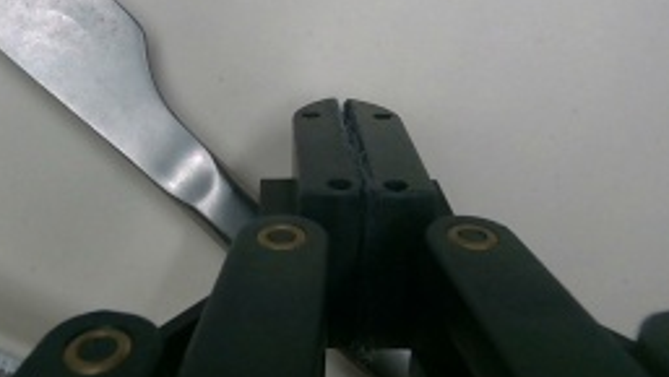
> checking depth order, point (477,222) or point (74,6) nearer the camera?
point (477,222)
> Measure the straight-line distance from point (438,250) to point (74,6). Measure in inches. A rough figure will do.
3 in
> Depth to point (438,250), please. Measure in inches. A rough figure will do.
3 in
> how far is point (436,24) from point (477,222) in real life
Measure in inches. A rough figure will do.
2 in
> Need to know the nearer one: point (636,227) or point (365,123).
point (365,123)
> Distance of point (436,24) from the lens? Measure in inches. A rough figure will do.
5 in
